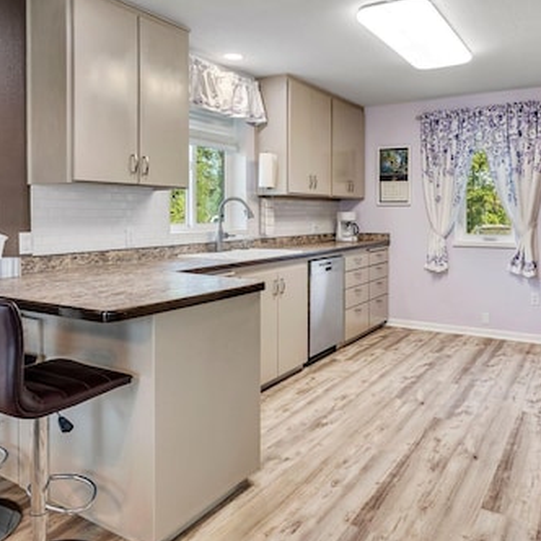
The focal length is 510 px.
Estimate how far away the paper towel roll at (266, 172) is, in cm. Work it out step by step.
Edges: (268, 152), (267, 189)
Actual size ~ 29.5 cm
Size in the image = sqrt((268 - 267)**2 + (189 - 152)**2) = 37 px
Depth = focal length * actual size / size in the image = 510 * 29.5 / 37 = 406.6 cm
